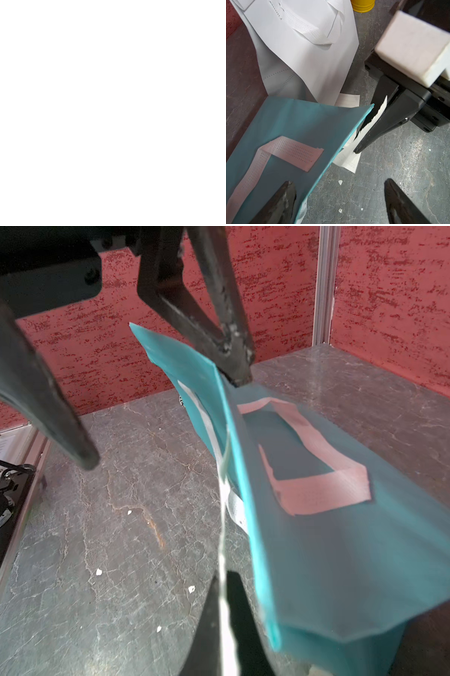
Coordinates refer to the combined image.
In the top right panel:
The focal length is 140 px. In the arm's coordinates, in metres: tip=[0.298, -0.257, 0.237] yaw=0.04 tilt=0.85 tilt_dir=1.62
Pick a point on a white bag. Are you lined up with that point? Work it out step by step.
White bag: at (313, 66)
Spot straight below the gripper: (339, 173)
Error right in the picture: about -0.045 m
Error up in the picture: about 0.163 m
Picture right, in the arm's axes = (cos(yaw), sin(yaw)) = (cos(0.04), sin(0.04)) = (0.999, 0.040)
Picture up, in the arm's axes = (-sin(yaw), cos(yaw)) = (-0.040, 0.999)
Move = error right * picture right + error up * picture up = -0.045 * (0.999, 0.040) + 0.163 * (-0.040, 0.999) = (-0.051, 0.161) m
Target = tip + move = (0.298, -0.257) + (-0.051, 0.161) = (0.247, -0.096) m
Distance to move = sqrt((-0.051)^2 + 0.161^2) = 0.169 m
Lined up (within 0.02 m)? 0.169 >= 0.02, so no
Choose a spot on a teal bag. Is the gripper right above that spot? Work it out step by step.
Teal bag: at (292, 121)
Spot straight below the gripper: (339, 173)
Error right in the picture: about -0.065 m
Error up in the picture: about 0.067 m
Picture right, in the arm's axes = (cos(yaw), sin(yaw)) = (cos(0.04), sin(0.04)) = (0.999, 0.040)
Picture up, in the arm's axes = (-sin(yaw), cos(yaw)) = (-0.040, 0.999)
Move = error right * picture right + error up * picture up = -0.065 * (0.999, 0.040) + 0.067 * (-0.040, 0.999) = (-0.068, 0.064) m
Target = tip + move = (0.298, -0.257) + (-0.068, 0.064) = (0.230, -0.193) m
Distance to move = sqrt((-0.068)^2 + 0.064^2) = 0.093 m
Lined up (within 0.02 m)? 0.093 >= 0.02, so no
